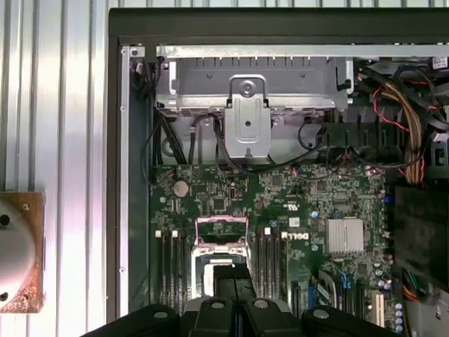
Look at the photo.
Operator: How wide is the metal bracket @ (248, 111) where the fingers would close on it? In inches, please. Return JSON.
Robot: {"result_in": 1.9}
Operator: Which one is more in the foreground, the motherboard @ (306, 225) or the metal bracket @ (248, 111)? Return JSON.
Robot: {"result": "metal bracket"}
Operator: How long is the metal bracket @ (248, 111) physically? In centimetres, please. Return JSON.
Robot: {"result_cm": 8.8}
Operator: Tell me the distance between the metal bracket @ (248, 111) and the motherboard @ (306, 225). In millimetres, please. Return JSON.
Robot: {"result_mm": 179}
